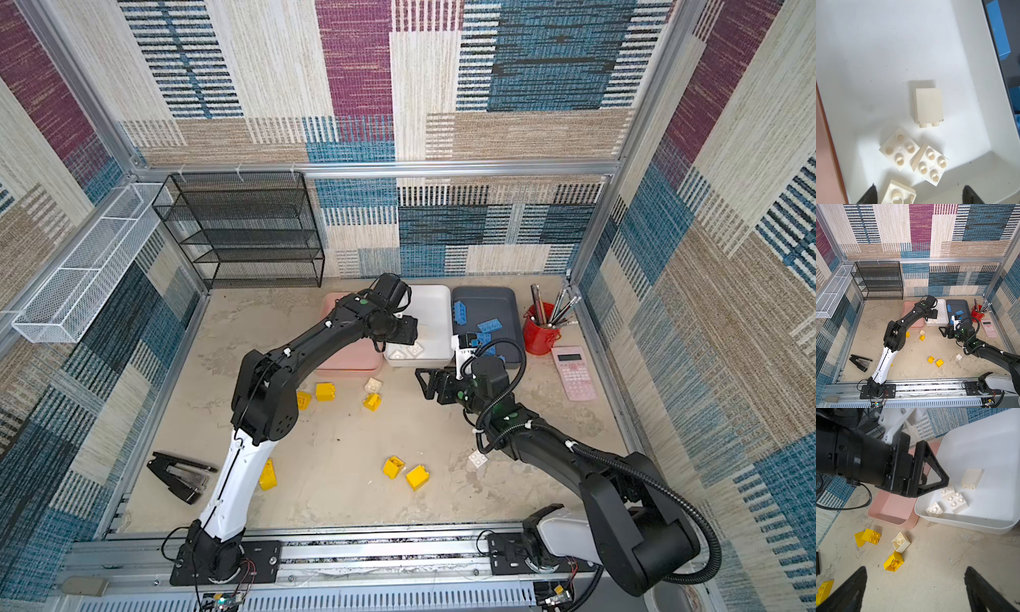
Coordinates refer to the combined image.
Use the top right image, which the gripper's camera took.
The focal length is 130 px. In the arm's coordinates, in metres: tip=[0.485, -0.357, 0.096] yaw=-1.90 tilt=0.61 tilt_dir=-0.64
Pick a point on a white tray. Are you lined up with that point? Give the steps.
White tray: pixel (880, 52)
Where the gripper would land if lowered straight down: (906, 166)
Offset right in the picture ~ -0.033 m
Offset up in the picture ~ 0.130 m
Picture right, in the arm's axes = (cos(yaw), sin(yaw)) = (cos(-1.90), sin(-1.90)) = (-0.323, -0.946)
Picture up, in the arm's axes = (-sin(yaw), cos(yaw)) = (0.946, -0.323)
Move = offset right * picture right + offset up * picture up = -0.033 * (-0.323, -0.946) + 0.130 * (0.946, -0.323) = (0.134, -0.011) m
New position = tip + move = (0.485, -0.357) + (0.134, -0.011) = (0.619, -0.368) m
Distance to move = sqrt(0.134**2 + (-0.011)**2) = 0.134 m
Lined up (within 0.02 m)? 0.134 >= 0.02, so no
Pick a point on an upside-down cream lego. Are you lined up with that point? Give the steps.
Upside-down cream lego: pixel (897, 201)
Where the gripper would land if lowered straight down: (906, 166)
Offset right in the picture ~ -0.011 m
Offset up in the picture ~ -0.036 m
Picture right, in the arm's axes = (cos(yaw), sin(yaw)) = (cos(-1.90), sin(-1.90)) = (-0.323, -0.946)
Picture up, in the arm's axes = (-sin(yaw), cos(yaw)) = (0.946, -0.323)
Move = offset right * picture right + offset up * picture up = -0.011 * (-0.323, -0.946) + (-0.036) * (0.946, -0.323) = (-0.031, 0.022) m
New position = tip + move = (0.485, -0.357) + (-0.031, 0.022) = (0.454, -0.335) m
Distance to move = sqrt((-0.031)**2 + 0.022**2) = 0.038 m
Lined up (within 0.02 m)? 0.038 >= 0.02, so no
